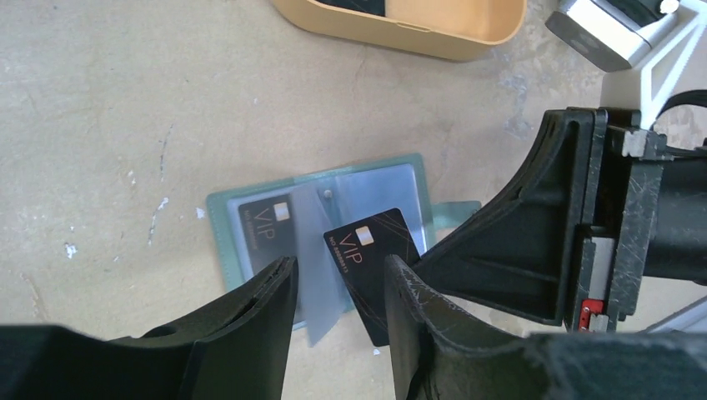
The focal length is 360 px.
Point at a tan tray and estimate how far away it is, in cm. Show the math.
Location: (448, 20)
Endpoints: (308, 30), (517, 30)
Apparent size = 517 - 308 = 209 px
True size ~ 15.4 cm
Depth = focal length * true size / apparent size = 360 * 15.4 / 209 = 26.5 cm
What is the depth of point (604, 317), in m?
0.152
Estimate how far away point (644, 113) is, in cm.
14.0
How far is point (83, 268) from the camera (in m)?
0.205
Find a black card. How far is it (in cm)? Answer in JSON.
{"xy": [374, 237], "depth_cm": 21.5}
